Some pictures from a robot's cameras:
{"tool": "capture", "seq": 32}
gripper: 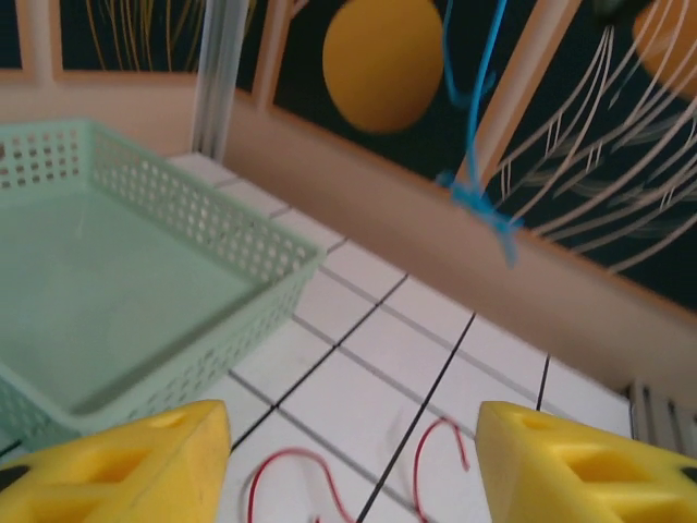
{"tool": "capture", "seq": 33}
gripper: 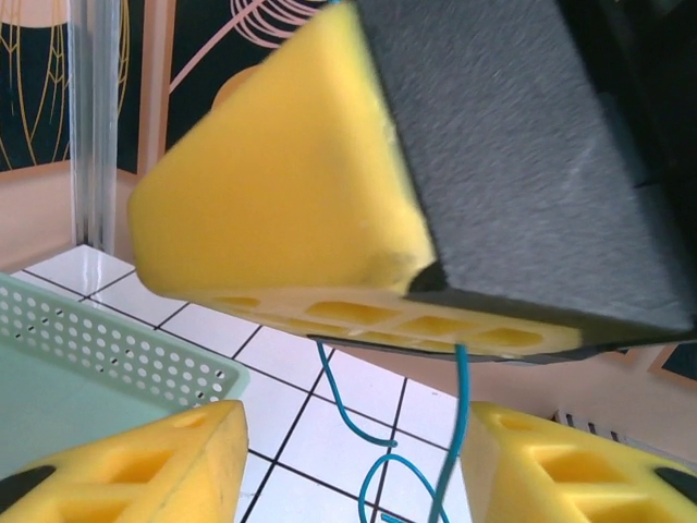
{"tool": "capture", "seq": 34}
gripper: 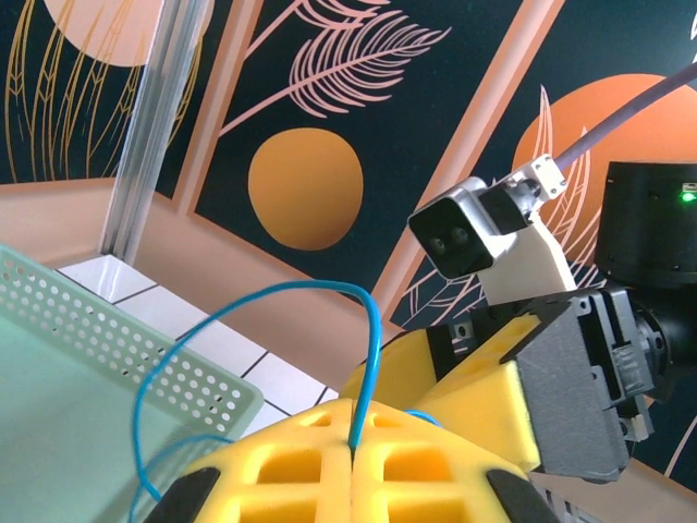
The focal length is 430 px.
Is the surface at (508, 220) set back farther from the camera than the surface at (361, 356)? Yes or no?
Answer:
No
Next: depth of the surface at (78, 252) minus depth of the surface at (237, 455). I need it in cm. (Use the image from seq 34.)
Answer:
58.6
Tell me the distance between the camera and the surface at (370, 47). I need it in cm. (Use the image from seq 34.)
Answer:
55.0
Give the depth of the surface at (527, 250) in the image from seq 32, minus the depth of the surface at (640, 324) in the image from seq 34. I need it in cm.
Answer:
34.3
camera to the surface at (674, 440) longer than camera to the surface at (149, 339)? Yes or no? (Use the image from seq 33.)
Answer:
Yes
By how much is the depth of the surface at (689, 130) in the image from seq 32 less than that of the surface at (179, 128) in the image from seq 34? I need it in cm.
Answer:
21.7
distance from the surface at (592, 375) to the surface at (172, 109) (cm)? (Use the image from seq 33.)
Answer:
64.9
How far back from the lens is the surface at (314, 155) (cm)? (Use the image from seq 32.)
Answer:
66.3
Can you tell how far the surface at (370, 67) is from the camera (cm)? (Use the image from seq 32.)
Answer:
57.5
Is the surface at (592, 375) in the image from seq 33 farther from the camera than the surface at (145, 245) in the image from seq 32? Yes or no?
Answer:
Yes
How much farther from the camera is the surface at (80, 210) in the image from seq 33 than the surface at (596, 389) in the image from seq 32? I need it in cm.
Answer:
13.5
